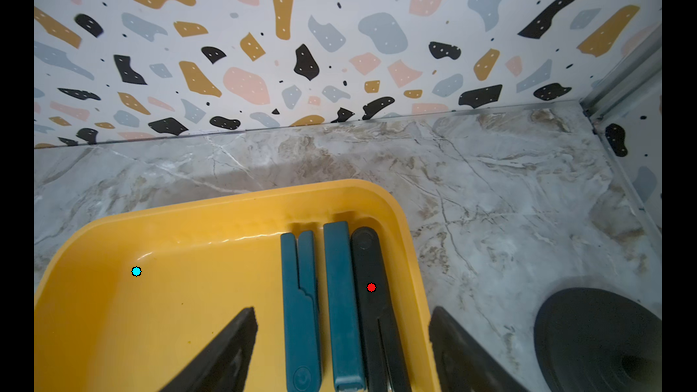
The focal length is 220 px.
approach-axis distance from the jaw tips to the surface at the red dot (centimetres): 9.3
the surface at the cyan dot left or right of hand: left
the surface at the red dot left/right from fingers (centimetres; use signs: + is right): 2.6
